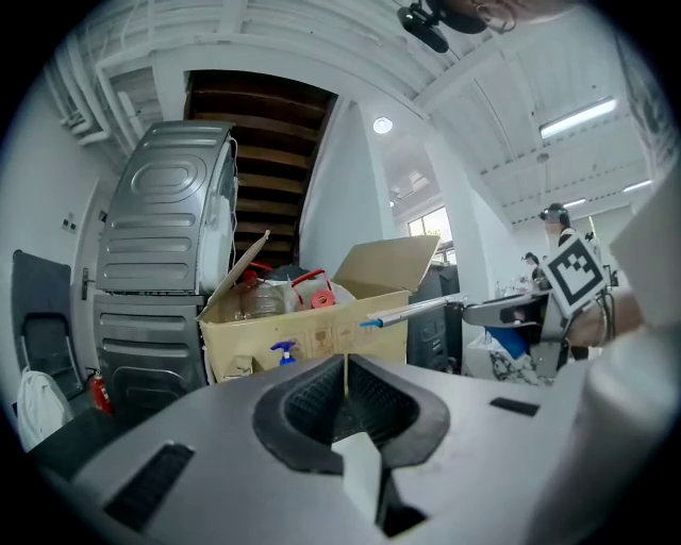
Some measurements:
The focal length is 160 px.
Q1. Depth-wise, which is further back, the point at (469, 165) or the point at (213, 262)? Reply in plain English.
A1. Looks like the point at (469, 165).

Q2. What depth does the camera see the point at (306, 159) at? Reply in plain English.
A2. The depth is 142 cm.

Q3. Range to the point at (252, 349)? Reply in plain English.
A3. Maybe 28 cm.

Q4. Between the point at (465, 161) and the point at (239, 357), which is at greater depth? Reply in plain English.
A4. The point at (465, 161), I'd say.

Q5. For this image, determine the depth of the point at (316, 200). Reply in plain English.
A5. Depth: 174 cm.

